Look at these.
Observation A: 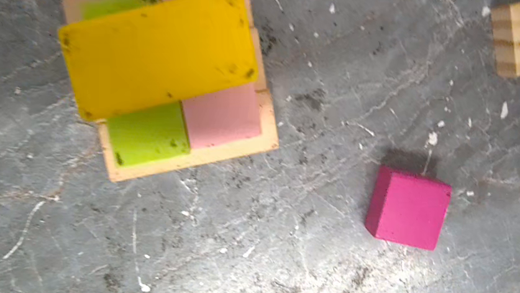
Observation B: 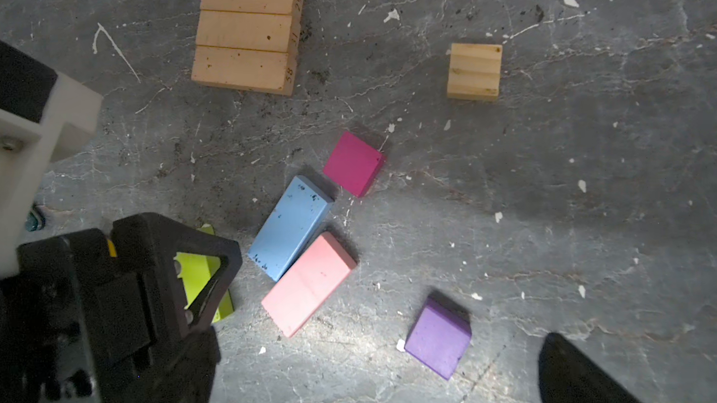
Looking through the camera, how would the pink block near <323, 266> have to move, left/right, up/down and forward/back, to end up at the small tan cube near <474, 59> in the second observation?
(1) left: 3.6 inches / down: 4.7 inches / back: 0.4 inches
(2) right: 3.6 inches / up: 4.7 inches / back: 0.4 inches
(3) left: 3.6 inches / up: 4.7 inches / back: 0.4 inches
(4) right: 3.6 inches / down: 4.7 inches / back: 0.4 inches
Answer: 2
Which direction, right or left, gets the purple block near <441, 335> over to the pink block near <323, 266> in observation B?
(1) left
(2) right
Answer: 1
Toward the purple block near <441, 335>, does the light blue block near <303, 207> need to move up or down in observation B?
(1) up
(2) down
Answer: 2
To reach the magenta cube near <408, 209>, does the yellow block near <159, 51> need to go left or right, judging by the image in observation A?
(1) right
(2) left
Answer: 1
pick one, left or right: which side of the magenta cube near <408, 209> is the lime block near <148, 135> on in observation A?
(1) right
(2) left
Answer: 2
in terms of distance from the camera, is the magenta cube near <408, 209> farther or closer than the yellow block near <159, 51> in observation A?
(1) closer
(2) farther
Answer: 2
